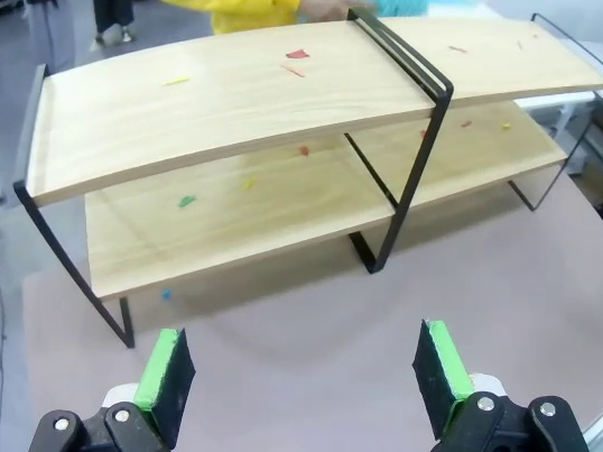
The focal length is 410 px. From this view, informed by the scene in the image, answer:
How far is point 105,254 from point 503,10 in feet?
6.211

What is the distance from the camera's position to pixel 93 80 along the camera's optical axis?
38.3 centimetres

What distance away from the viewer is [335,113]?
14.42 inches

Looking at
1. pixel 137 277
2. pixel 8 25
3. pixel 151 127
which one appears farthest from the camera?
pixel 8 25

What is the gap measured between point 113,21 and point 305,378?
291.5 centimetres

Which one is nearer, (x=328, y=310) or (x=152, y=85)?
(x=152, y=85)

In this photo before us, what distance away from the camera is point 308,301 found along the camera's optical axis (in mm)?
624

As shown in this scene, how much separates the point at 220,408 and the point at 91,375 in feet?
0.663

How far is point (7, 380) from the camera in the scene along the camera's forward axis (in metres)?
1.211

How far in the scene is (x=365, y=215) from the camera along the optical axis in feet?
1.731

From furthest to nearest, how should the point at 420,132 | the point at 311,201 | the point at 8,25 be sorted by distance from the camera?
1. the point at 8,25
2. the point at 420,132
3. the point at 311,201

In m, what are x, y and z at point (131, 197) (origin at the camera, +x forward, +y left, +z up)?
(0.519, 0.231, 0.038)

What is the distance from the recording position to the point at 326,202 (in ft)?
1.762

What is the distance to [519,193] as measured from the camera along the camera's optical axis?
2.625 feet

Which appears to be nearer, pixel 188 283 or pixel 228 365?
pixel 228 365

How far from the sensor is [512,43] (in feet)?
1.699

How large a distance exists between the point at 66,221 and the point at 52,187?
1.478 m

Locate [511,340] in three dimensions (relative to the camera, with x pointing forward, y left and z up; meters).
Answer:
(0.602, -0.353, -0.191)

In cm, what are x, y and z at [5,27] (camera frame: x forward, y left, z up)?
(284.5, 286.5, 193.2)

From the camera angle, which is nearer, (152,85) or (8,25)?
(152,85)

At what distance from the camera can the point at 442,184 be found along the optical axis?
1.874ft

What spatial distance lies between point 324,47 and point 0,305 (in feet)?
5.606

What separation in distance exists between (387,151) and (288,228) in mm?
210
